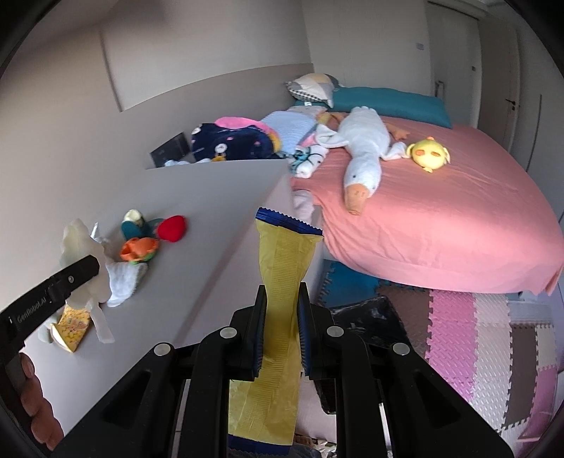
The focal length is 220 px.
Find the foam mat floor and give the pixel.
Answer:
(476, 335)

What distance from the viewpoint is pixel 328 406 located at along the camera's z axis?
49.5 centimetres

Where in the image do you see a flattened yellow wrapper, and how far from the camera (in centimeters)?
(286, 254), 12.1 centimeters

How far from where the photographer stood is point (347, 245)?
2.792 feet

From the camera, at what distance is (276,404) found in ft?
0.281

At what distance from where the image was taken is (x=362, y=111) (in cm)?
97.7

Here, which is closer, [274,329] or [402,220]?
[274,329]

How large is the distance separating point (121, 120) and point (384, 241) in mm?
1002

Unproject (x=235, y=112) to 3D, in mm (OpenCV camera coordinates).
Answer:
(-236, -632, 951)

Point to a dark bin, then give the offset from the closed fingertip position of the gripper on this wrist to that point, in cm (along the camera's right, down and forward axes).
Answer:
(367, 314), offset (32.1, 25.6, 61.3)

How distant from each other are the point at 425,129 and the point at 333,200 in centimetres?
115.1

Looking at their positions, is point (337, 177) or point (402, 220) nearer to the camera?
point (402, 220)

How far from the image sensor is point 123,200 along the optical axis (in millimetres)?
444

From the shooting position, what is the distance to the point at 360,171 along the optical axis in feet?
2.284

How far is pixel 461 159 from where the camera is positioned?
85.0cm

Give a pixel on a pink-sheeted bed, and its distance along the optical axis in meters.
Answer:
(441, 218), 0.632 meters

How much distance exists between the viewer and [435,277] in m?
0.779

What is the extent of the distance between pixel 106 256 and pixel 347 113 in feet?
5.872

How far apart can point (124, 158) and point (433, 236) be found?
1.082 m

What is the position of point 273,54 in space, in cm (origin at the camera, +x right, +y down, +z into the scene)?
(-6.9, -134.4, 116.2)

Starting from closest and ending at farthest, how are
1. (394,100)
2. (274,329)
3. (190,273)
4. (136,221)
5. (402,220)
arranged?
1. (274,329)
2. (190,273)
3. (136,221)
4. (402,220)
5. (394,100)

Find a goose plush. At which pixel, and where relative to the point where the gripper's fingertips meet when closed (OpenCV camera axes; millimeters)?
[363, 155], offset (314, -353, 626)
